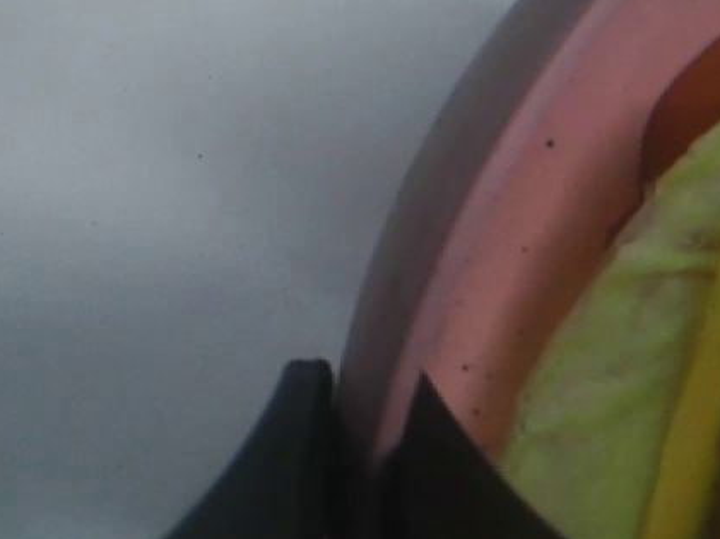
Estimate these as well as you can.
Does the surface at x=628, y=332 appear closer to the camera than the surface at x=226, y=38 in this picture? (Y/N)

Y

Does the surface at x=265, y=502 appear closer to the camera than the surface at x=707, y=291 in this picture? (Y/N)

Y

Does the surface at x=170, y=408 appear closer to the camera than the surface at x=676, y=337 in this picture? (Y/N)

N

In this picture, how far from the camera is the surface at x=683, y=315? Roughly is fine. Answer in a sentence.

Measured from the camera, the surface at x=683, y=315 is 0.12 m away.

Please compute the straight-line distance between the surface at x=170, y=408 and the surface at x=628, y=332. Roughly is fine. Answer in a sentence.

The surface at x=628, y=332 lies at a distance from the surface at x=170, y=408 of about 0.17 m.

